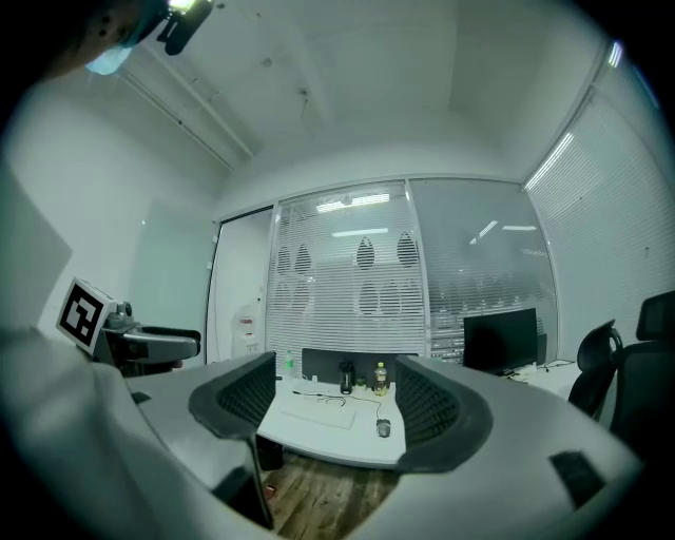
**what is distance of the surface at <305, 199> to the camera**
55.8 inches.

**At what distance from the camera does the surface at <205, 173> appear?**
59.2 inches.

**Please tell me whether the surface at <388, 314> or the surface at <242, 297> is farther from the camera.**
The surface at <242, 297>.

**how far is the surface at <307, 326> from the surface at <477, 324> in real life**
44.4 inches.

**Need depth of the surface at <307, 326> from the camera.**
46.1 inches.

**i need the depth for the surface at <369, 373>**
36.2 inches.

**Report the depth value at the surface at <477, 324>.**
28.2 inches.

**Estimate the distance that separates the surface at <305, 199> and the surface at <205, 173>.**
60.7 inches.

